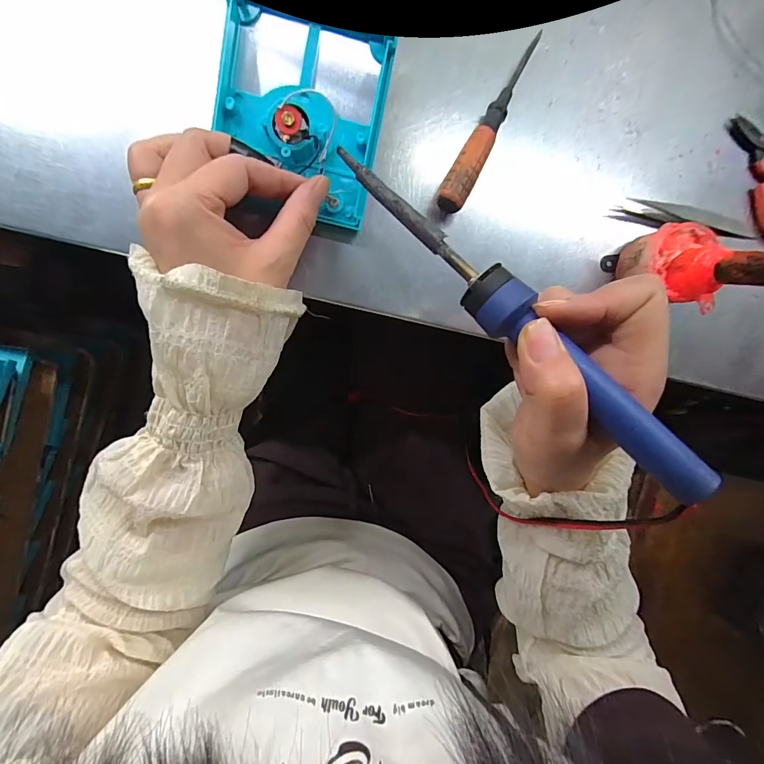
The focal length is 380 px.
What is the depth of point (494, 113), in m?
0.236
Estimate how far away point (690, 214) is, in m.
0.267
